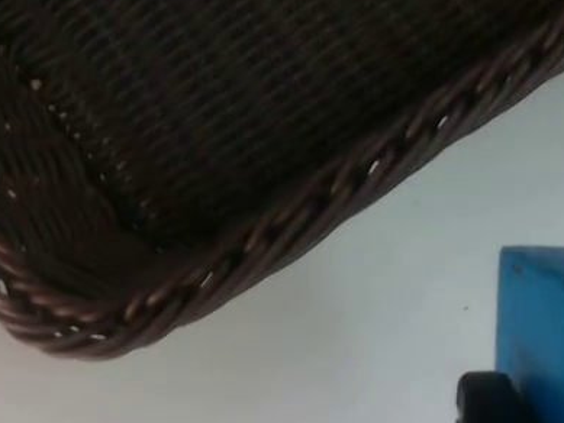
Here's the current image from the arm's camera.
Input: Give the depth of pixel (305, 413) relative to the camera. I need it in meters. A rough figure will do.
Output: Roughly 0.31 meters.
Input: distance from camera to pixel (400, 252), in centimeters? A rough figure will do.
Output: The depth is 32 centimeters.
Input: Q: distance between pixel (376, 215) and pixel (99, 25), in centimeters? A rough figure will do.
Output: Around 12 centimeters, point to point.
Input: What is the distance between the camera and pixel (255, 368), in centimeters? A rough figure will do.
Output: The camera is 31 centimeters from pixel (255, 368).
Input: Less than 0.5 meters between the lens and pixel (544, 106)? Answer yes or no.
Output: Yes.
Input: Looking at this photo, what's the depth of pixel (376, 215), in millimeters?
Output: Approximately 319 millimeters.
